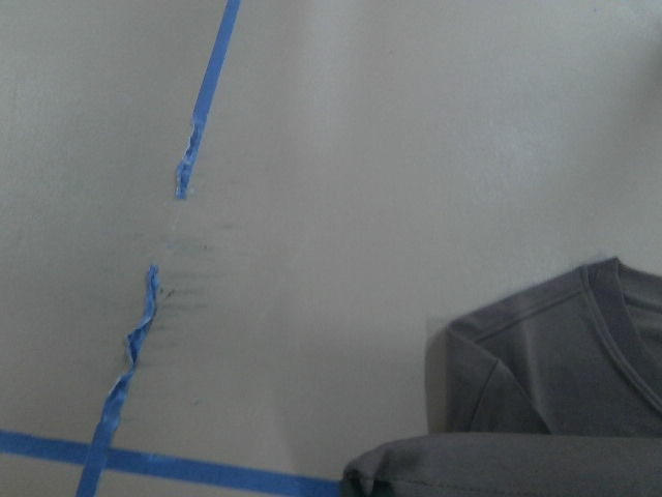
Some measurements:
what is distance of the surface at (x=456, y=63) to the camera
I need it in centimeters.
~35.0 centimeters

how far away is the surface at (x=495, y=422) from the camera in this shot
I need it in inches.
~10.0 inches

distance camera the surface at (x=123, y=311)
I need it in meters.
~0.266 meters

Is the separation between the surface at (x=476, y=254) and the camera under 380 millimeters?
Yes

